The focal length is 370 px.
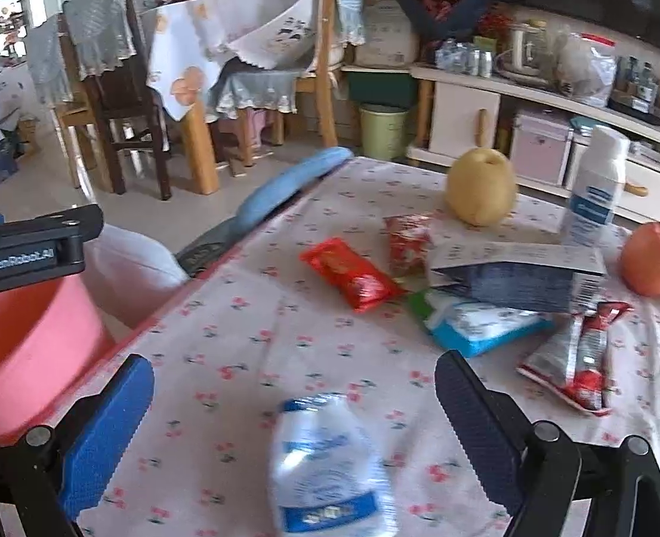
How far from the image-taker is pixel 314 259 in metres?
0.291

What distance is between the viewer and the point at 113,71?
107.3 cm

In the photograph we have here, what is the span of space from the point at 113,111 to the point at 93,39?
35.0cm

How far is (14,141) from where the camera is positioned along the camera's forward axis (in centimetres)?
210.2

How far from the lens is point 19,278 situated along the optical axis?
0.095 m

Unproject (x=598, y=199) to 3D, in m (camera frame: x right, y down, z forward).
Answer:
(0.253, -0.061, 0.273)

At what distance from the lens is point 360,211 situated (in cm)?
39.8

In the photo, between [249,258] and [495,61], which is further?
[495,61]

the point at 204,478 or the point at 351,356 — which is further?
the point at 351,356

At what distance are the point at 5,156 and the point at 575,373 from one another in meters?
3.318

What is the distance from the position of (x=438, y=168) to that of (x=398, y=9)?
680 mm

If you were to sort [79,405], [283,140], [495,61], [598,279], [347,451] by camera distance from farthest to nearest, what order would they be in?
[283,140], [495,61], [598,279], [347,451], [79,405]

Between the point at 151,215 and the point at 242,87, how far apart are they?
2.060 ft

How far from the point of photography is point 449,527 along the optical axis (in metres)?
0.153

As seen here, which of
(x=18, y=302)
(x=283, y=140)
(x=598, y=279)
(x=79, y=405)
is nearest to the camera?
(x=79, y=405)

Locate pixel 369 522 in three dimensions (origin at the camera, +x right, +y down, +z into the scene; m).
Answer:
(0.021, 0.120, 0.144)

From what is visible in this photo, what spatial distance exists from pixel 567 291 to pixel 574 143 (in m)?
1.170

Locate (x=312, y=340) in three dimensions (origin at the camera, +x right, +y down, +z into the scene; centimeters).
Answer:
(-1.2, 5.1, 26.0)

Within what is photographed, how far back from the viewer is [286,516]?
0.147 meters

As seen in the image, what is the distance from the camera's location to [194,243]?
696 mm

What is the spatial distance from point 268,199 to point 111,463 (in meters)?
0.353

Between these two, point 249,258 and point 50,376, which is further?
point 249,258

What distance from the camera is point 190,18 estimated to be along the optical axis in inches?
38.32
